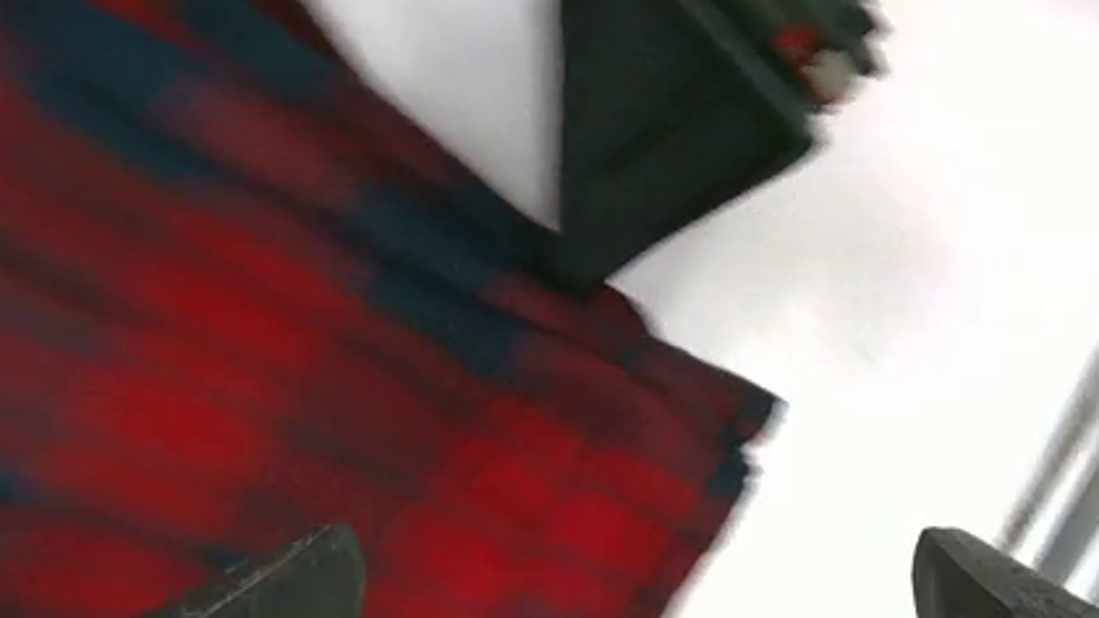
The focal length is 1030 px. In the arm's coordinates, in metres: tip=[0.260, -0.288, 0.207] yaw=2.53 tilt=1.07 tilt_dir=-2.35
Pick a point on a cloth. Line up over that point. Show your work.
Cloth: at (176, 307)
Spot straight below the gripper: (491, 569)
Error right in the picture ≈ -0.089 m
Error up in the picture ≈ 0.069 m
Picture right, in the arm's axes = (cos(yaw), sin(yaw)) = (cos(2.53), sin(2.53)) = (-0.819, 0.574)
Picture up, in the arm's axes = (-sin(yaw), cos(yaw)) = (-0.574, -0.819)
Move = error right × picture right + error up × picture up = -0.089 × (-0.819, 0.574) + 0.069 × (-0.574, -0.819) = (0.033, -0.108) m
Target = tip + move = (0.260, -0.288) + (0.033, -0.108) = (0.293, -0.396) m
Length of the move = √(0.033² + (-0.108)²) = 0.113 m
Already lined up (within 0.02 m)? 0.113 ≥ 0.02, so no
